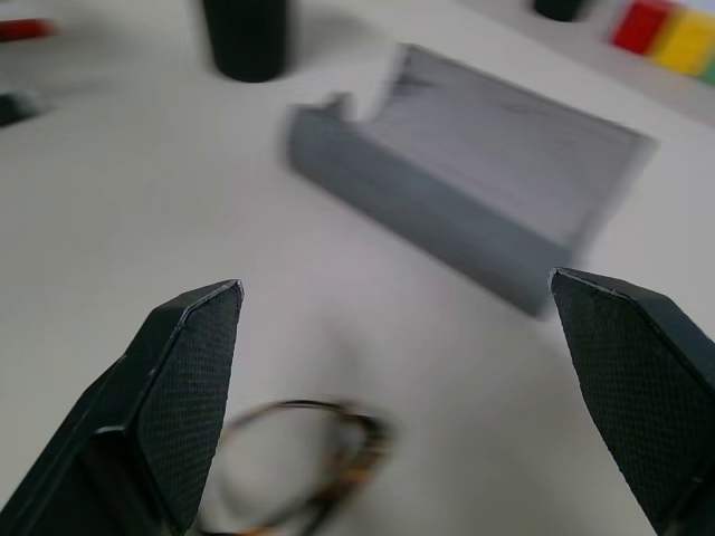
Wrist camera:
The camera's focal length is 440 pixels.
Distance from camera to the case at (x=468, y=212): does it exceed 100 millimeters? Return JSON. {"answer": true}
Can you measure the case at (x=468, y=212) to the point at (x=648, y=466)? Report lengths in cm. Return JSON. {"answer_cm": 13.6}
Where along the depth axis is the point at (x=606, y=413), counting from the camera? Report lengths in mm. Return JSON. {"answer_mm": 80}
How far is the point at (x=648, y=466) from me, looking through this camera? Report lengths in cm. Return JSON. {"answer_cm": 6.8}
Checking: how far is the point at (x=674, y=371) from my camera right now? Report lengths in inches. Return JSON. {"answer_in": 2.5}
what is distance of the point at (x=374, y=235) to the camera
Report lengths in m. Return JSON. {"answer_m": 0.223}
